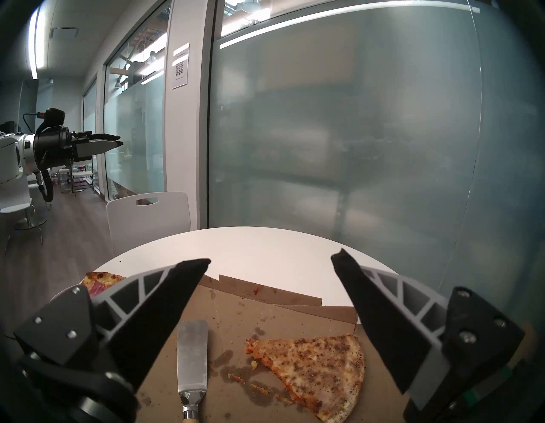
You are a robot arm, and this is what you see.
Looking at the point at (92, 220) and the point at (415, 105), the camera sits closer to the point at (415, 105).
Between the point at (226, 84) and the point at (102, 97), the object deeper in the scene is the point at (102, 97).
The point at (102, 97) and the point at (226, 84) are 11 ft apart.
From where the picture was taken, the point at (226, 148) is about 4 ft away.
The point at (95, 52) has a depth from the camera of 10 ft.
